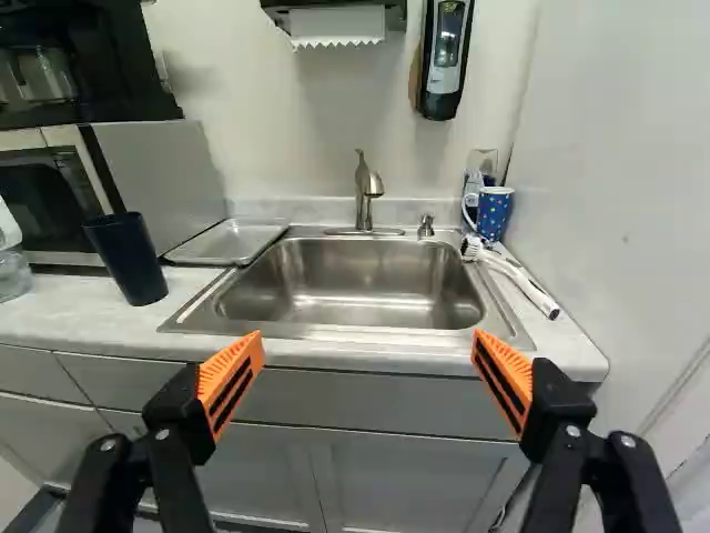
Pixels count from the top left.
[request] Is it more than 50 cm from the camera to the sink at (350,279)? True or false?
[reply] True
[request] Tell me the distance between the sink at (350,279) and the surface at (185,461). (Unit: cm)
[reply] 77.4 cm
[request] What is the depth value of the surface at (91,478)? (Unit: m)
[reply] 0.088 m
